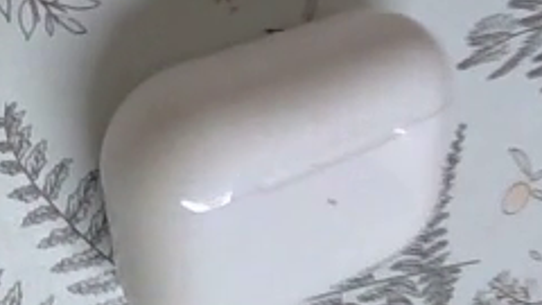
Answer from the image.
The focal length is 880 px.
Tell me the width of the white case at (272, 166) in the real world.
Roughly 5.5 cm.
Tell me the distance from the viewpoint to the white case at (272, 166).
Roughly 12.2 cm.
